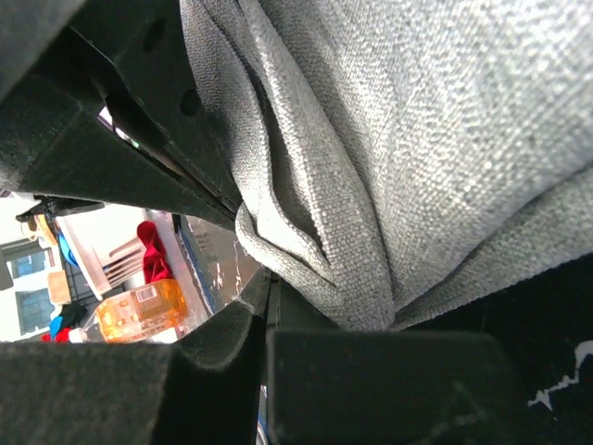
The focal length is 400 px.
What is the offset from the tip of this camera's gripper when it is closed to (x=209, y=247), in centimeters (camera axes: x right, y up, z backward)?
(-6.0, 0.0, -17.1)

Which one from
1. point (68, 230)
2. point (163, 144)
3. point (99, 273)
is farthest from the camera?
point (99, 273)

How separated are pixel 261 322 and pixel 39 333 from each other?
3.079 m

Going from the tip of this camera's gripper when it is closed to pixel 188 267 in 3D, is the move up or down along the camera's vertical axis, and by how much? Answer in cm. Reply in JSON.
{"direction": "down", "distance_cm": 3.6}

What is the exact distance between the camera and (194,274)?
465mm

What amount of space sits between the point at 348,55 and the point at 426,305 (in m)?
0.056

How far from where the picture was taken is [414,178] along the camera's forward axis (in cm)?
7.0

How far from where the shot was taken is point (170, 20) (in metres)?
0.089

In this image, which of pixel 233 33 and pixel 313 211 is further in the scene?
pixel 233 33

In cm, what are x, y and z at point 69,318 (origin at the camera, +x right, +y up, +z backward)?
(-127.8, -54.1, -223.0)

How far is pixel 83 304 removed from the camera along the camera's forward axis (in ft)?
7.549

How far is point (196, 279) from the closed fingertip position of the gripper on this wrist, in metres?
0.316

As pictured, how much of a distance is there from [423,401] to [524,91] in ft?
0.119

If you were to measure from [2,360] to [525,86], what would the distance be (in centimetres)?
5.8

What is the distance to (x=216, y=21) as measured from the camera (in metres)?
0.126

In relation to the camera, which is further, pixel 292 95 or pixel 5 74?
pixel 292 95

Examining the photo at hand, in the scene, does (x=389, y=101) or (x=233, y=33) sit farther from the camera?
(x=233, y=33)

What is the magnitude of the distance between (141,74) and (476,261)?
8.1 centimetres

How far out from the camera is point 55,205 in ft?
1.407

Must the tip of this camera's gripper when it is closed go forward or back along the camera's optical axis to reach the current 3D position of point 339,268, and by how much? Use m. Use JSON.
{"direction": "back", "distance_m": 0.060}

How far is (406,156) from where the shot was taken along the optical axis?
0.072 m

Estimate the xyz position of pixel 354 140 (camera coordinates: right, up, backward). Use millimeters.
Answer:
(13, 19, -92)

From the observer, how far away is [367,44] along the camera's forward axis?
7.7cm

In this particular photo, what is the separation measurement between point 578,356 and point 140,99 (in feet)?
0.336

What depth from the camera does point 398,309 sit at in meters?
0.093

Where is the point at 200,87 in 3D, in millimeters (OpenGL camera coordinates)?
(-35, 49, -145)

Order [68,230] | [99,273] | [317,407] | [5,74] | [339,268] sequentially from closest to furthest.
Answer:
[317,407] → [5,74] → [339,268] → [68,230] → [99,273]
